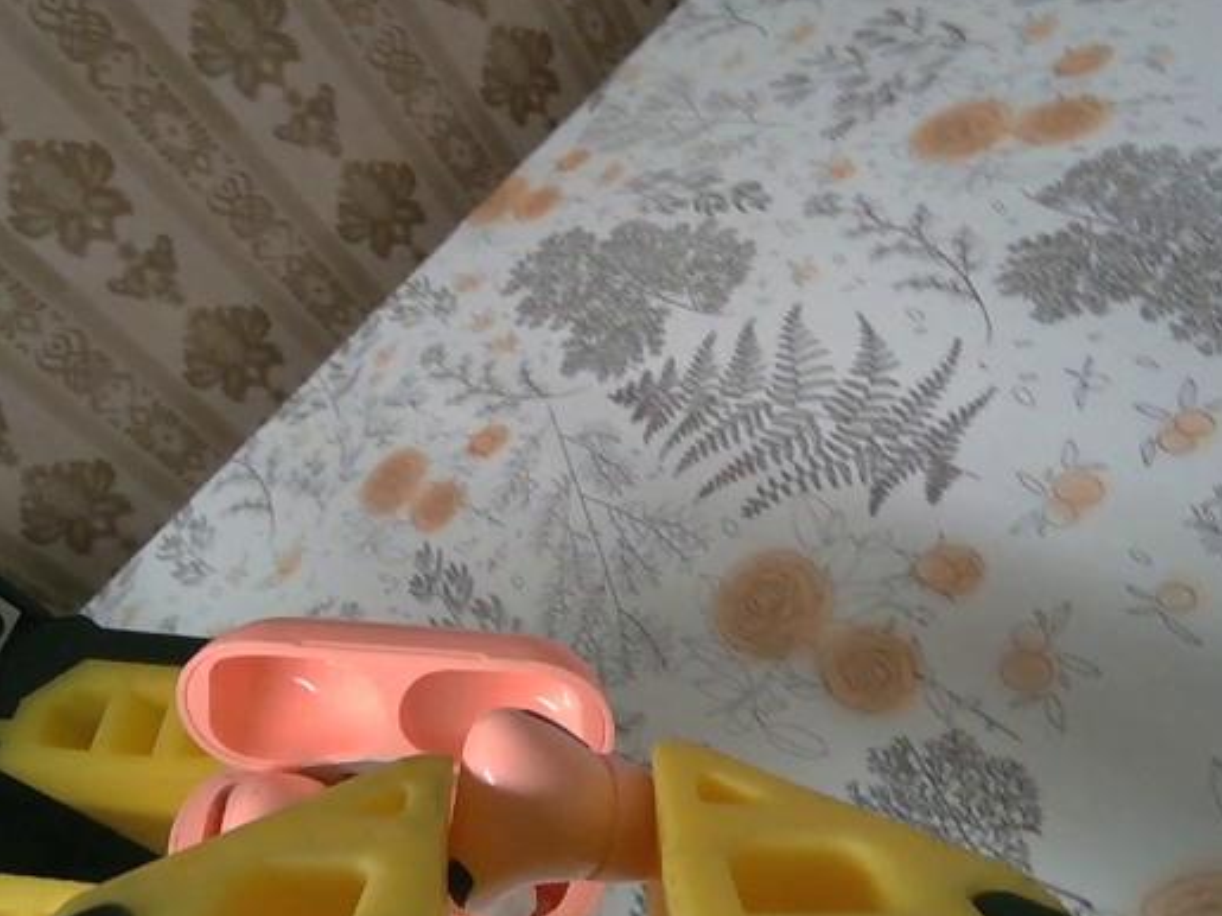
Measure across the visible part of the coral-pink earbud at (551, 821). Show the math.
Actual size: about 1.4 cm
Endpoints: (546, 722), (554, 881)
Size in pixels = sqrt((554 - 546)^2 + (881 - 722)^2) = 159 px
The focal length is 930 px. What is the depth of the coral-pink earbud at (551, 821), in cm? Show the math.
Distance = focal length * actual size / size in pixels = 930 * 1.4 / 159 = 8.2 cm
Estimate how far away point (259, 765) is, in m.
0.130
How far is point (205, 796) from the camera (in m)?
0.130
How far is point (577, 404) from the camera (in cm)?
42.4
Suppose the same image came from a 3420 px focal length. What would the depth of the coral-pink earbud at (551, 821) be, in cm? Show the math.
Distance = focal length * actual size / size in pixels = 3420 * 1.4 / 159 = 30.1 cm
